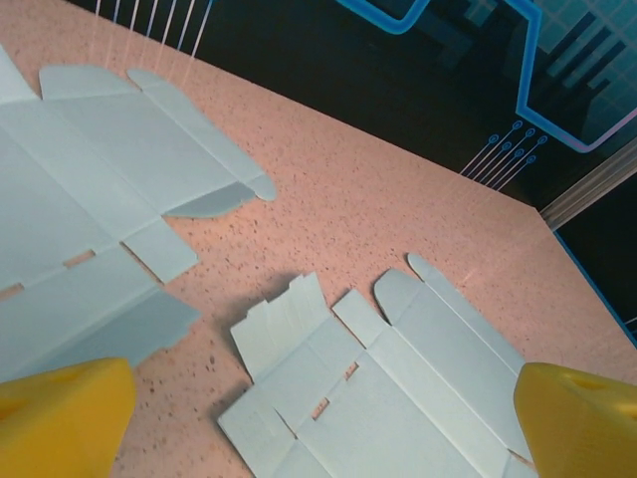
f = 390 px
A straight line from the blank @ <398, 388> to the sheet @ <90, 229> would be 27 cm long.
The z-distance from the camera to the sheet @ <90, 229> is 27 cm.
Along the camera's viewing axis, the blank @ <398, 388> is 32 cm out.
